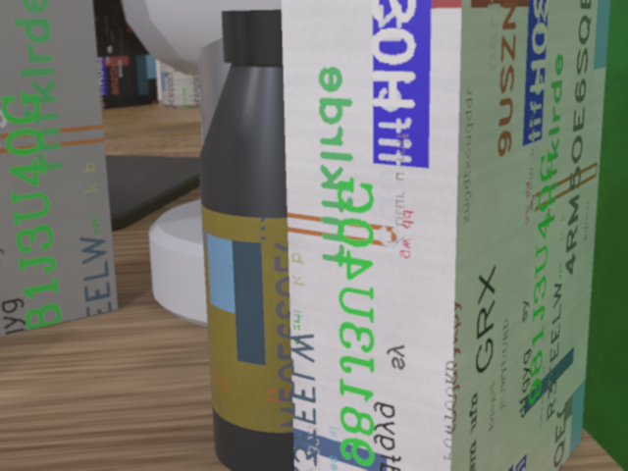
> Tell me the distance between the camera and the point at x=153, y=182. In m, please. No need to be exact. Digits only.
0.60
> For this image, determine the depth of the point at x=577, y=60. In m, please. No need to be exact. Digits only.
0.20
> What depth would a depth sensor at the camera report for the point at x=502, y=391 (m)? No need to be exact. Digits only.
0.19
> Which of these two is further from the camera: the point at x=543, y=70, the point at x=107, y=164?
point at x=107, y=164
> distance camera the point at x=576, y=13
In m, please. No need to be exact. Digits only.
0.20
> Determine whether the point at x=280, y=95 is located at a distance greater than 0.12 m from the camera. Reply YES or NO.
YES.
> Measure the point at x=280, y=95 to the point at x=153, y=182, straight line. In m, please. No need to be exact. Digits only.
0.40
